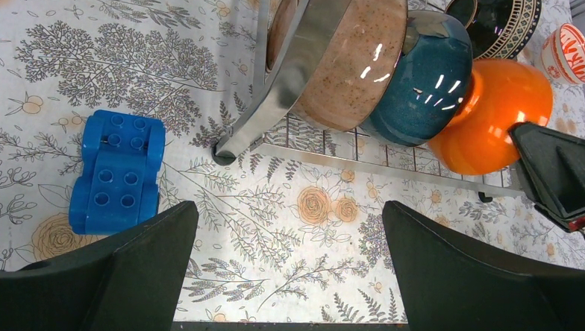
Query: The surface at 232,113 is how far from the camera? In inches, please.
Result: about 12.4 in
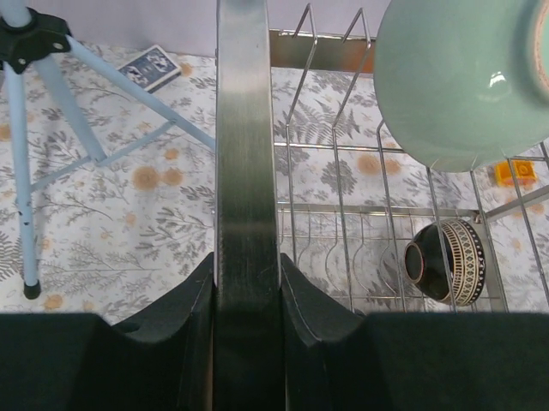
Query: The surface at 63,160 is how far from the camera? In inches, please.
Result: about 21.0 in
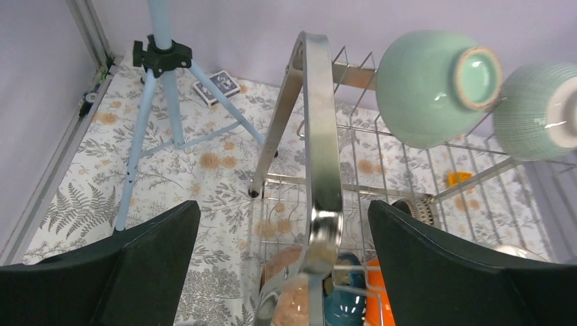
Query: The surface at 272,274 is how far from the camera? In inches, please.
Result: about 16.0 in
